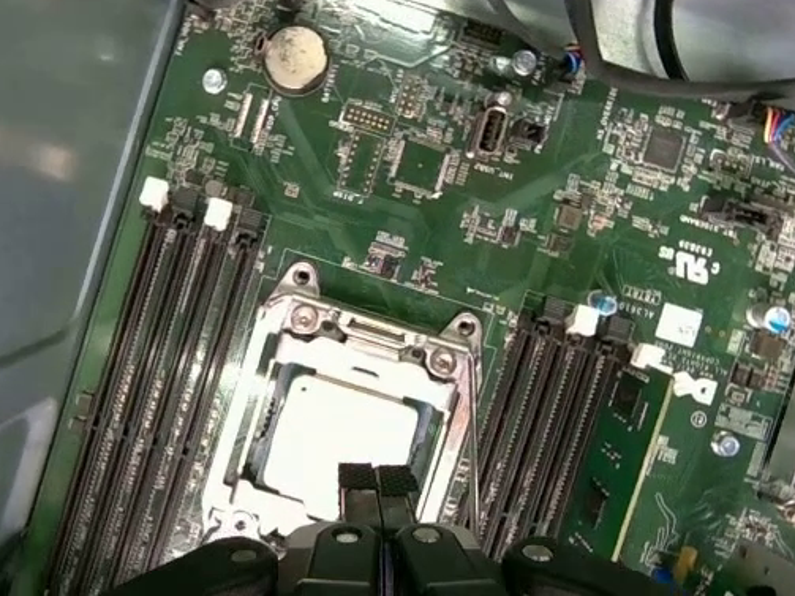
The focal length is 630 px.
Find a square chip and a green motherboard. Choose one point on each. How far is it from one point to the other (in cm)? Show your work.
Square chip: pixel (664, 152), depth ≈ 20.2 cm
Green motherboard: pixel (449, 176), depth ≈ 20.4 cm
Offset in the image plane ≈ 7.1 cm
Depth offset = 20.4 - 20.2 = 0.2 cm
Straight-line distance = sqrt(offset in the image plane^2 + depth offset^2) = sqrt(7.1^2 + 0.2^2) = 7.1 cm
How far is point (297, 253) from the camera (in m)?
0.205
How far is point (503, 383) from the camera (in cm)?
20.1
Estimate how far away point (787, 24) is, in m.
0.214
